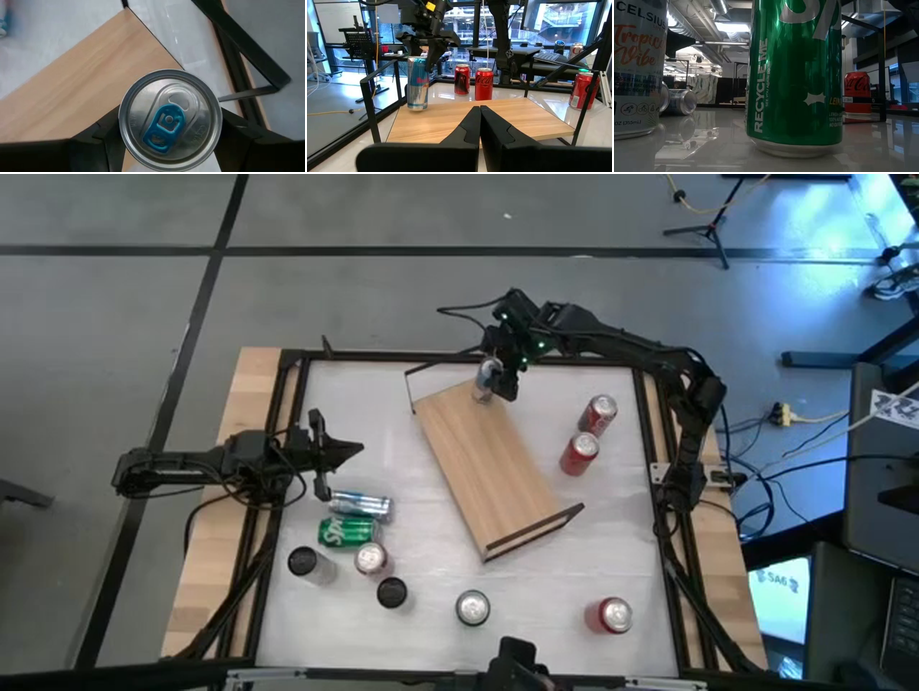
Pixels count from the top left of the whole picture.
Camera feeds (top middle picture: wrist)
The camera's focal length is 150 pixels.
> How far away from the viewer does the slim silver-and-blue beverage can located at (417, 83) sit?
37.1 centimeters
> Measure the slim silver-and-blue beverage can located at (417, 83) for me, longest side.
13.5 centimeters
> Quick one: is the slim silver-and-blue beverage can located at (417, 83) under 3 centimeters wide?
no
